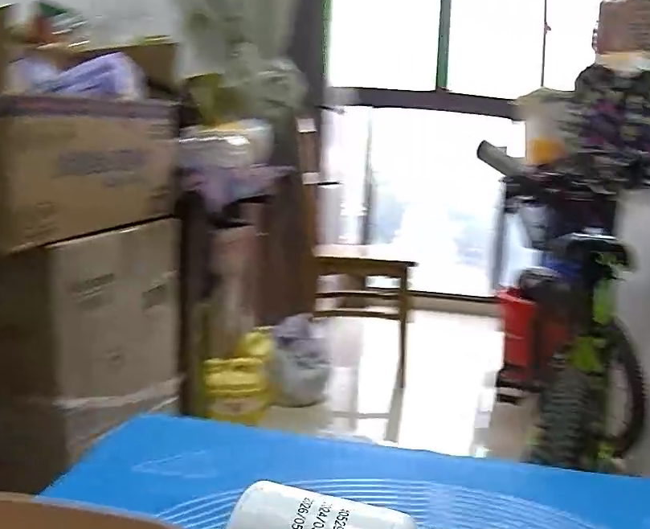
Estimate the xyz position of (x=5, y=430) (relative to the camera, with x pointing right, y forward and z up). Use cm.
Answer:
(-58.5, 95.4, -26.9)

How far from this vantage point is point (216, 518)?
1.498 feet

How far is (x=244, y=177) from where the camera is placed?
4.922 ft

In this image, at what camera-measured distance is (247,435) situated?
610mm

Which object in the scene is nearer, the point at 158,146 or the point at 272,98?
the point at 158,146

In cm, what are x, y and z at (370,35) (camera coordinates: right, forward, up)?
(22.5, 306.6, 123.9)

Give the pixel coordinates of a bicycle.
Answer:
[585,357]

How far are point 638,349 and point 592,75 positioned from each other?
3.375 feet

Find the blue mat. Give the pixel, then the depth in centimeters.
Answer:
[521, 485], 52.2 centimeters

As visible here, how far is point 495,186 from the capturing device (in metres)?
3.10

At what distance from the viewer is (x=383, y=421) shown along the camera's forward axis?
1.78 m

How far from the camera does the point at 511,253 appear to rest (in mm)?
3114

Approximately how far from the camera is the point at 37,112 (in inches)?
31.59

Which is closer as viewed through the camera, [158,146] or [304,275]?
[158,146]

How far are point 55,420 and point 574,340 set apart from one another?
0.90 m

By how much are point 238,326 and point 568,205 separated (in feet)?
3.16

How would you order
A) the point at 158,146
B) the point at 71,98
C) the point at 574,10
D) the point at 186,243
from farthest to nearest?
1. the point at 574,10
2. the point at 186,243
3. the point at 158,146
4. the point at 71,98

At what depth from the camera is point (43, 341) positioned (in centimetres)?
88.9

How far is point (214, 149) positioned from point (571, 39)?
2.42 m
